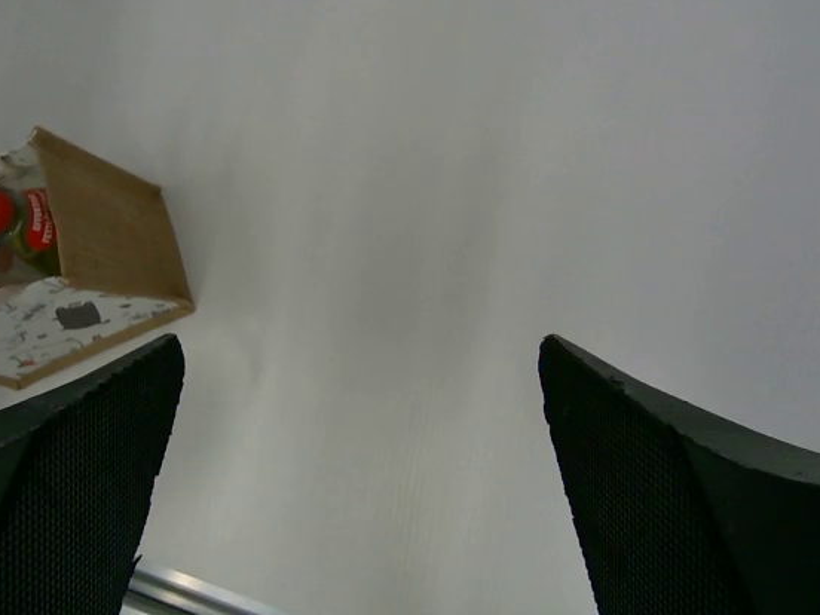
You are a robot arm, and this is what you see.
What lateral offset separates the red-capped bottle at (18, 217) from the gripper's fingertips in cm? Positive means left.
+25.1

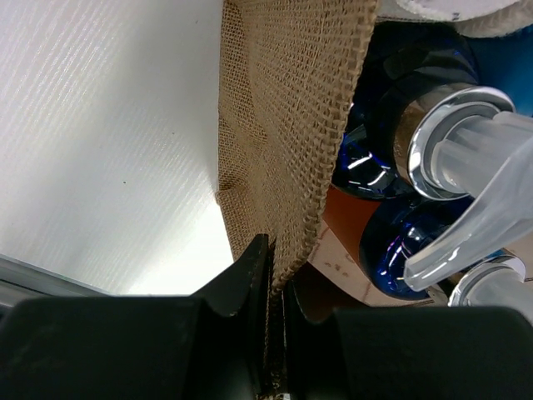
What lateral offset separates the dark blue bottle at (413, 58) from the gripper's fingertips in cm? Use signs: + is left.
-3.6

